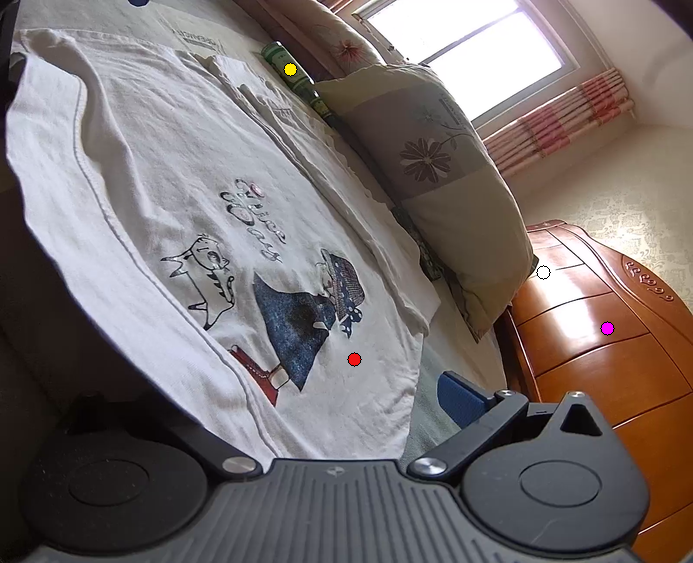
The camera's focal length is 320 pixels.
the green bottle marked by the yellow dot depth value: 53.1 cm
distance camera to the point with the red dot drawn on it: 24.2 cm
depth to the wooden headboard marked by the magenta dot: 66.5 cm
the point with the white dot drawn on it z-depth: 108.7 cm
